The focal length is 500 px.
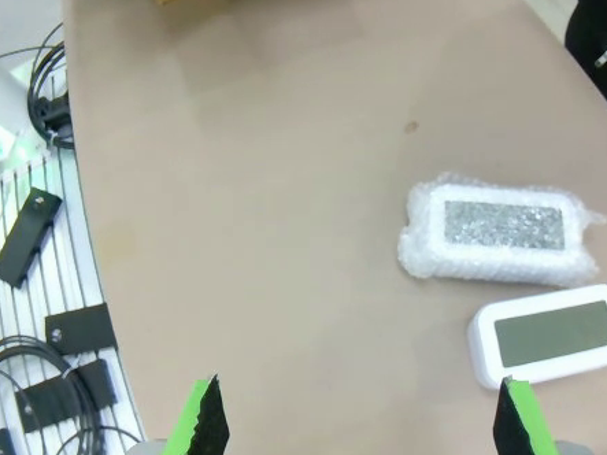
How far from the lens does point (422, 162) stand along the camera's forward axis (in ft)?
1.61

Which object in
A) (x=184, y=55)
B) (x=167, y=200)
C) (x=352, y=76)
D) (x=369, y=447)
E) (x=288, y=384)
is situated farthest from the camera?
(x=184, y=55)

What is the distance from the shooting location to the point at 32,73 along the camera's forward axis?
2.458ft

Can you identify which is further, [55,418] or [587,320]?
[55,418]

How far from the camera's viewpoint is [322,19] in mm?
580

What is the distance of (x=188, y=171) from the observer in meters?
0.52

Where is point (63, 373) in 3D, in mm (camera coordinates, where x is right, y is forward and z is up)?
(-308, 565, -182)

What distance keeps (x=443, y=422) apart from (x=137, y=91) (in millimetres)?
497

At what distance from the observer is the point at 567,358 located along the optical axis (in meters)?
0.36

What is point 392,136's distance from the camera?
506mm

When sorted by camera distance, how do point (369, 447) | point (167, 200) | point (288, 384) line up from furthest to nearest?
point (167, 200) → point (288, 384) → point (369, 447)

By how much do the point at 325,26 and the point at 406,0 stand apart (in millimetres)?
113

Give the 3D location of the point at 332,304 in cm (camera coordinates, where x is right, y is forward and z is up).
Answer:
(2.6, 44.7, -7.0)

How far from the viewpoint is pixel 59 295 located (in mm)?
639

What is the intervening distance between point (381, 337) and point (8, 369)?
1.729ft

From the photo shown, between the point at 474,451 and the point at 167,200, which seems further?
the point at 167,200

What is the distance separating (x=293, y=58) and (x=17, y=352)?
20.79 inches

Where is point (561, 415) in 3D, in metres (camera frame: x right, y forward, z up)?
(0.231, 0.383, -0.169)

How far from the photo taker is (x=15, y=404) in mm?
579

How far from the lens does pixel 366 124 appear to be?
51.5 cm

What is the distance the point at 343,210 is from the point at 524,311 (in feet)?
0.64

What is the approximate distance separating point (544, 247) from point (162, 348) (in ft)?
1.18

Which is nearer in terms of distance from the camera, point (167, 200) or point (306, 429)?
point (306, 429)
